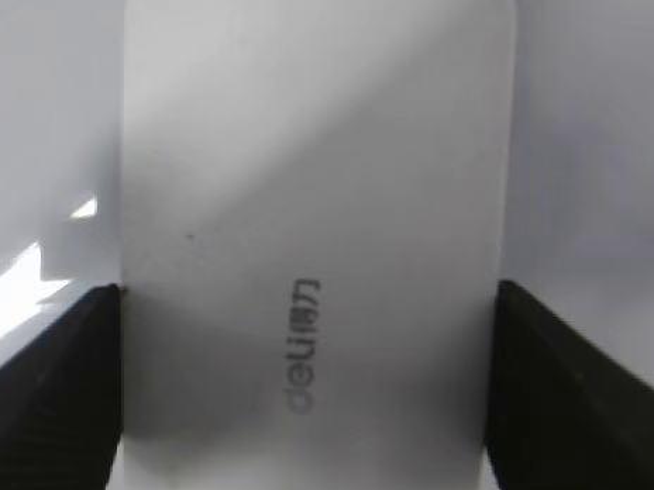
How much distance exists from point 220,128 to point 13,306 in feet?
0.25

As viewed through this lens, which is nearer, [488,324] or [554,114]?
[488,324]

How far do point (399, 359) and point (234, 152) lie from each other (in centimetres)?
4.2

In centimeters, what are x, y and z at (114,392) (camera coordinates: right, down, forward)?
(-3.3, 2.3, 11.0)

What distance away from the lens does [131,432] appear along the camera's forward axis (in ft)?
0.38

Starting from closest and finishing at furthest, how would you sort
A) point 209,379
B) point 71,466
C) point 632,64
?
1. point 71,466
2. point 209,379
3. point 632,64

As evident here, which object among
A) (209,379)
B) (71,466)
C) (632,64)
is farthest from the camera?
(632,64)

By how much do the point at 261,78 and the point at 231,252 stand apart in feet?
0.09

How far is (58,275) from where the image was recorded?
0.15 m

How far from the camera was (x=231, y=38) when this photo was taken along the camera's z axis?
10.4cm

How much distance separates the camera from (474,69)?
0.11m

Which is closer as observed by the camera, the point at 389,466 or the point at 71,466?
the point at 71,466

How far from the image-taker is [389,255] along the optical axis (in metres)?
0.11

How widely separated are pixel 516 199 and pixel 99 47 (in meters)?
0.09

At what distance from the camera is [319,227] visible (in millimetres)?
108

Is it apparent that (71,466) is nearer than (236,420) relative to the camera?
Yes

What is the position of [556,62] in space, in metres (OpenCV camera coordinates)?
(0.048, -0.038, 0.143)

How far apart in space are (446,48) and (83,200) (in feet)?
0.27

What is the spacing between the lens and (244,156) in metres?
0.11

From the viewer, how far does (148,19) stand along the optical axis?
0.10 m

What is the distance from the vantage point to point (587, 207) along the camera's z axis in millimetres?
154

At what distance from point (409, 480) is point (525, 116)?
7.7 centimetres

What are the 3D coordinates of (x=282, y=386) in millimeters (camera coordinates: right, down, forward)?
(-7, 23, 114)
